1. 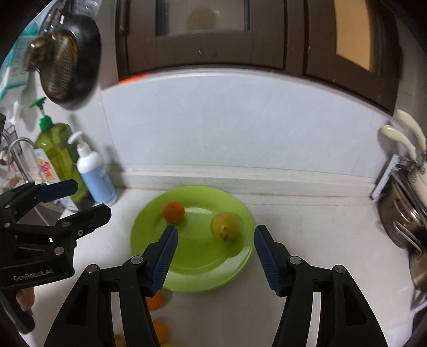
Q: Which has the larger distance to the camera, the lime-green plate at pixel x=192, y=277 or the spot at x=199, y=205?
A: spot at x=199, y=205
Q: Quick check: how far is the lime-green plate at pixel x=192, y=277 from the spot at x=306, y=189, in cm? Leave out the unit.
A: 30.6
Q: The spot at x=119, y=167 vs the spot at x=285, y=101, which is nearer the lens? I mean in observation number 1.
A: spot at x=285, y=101
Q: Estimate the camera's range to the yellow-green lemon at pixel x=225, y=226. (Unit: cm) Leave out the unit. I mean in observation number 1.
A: 24.4
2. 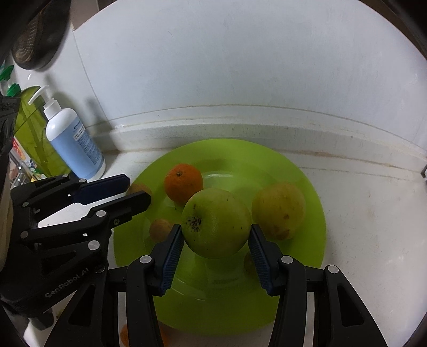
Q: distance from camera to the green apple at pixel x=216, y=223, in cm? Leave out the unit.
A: 9.5
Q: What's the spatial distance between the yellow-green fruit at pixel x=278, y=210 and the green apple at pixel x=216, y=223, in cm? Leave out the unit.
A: 5.1
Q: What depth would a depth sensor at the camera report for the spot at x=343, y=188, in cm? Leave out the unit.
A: 17.3
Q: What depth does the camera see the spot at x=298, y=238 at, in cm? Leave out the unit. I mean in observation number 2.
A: 13.3
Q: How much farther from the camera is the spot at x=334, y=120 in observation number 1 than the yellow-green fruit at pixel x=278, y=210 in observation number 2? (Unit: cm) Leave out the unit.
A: 13.0
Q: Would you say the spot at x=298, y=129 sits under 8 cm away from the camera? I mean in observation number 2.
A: No
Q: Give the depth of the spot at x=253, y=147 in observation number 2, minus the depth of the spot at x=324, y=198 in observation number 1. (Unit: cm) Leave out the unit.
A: -14.8
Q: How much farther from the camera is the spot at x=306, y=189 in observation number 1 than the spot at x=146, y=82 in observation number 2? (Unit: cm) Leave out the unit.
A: 17.0
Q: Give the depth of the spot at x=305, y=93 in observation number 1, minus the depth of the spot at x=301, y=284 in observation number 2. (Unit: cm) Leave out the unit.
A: 17.0
